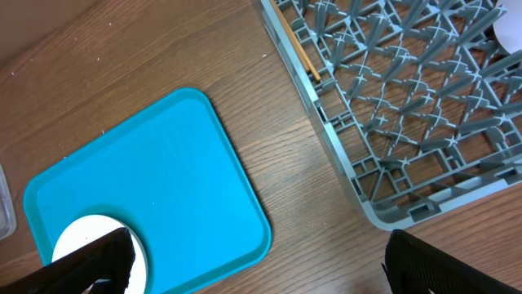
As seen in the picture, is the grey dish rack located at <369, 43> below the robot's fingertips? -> no
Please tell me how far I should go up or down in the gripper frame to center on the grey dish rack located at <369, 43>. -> up: 4.9 centimetres
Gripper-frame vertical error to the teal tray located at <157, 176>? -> down: 16.5 centimetres
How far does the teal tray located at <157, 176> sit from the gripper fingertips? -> 39.9 centimetres
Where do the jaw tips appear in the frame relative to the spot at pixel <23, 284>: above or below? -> above
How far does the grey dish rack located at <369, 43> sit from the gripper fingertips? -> 35.2 centimetres
